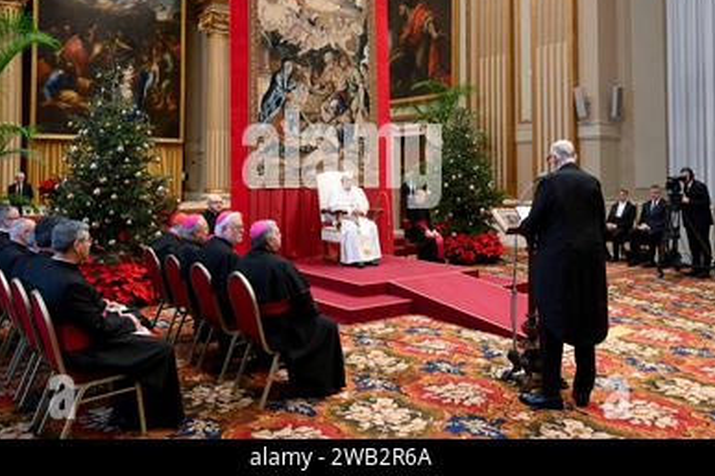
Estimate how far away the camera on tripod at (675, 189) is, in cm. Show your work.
Endpoints: (673, 176), (675, 205)
True size ≈ 41.7 cm
Size in the image = √((675 − 673)² + (205 − 176)²) = 29 px
Focal length ≈ 640 px
Distance = focal length × true size / size in the image = 640 × 41.7 / 29 = 920.3 cm
